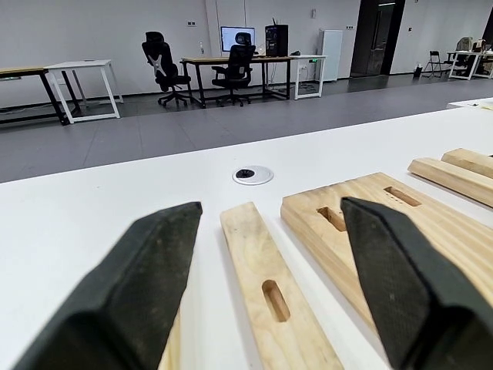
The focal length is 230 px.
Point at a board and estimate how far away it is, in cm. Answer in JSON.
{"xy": [291, 341], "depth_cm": 13.8}
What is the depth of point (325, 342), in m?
0.14
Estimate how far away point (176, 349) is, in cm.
15.3
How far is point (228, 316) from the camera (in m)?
0.17
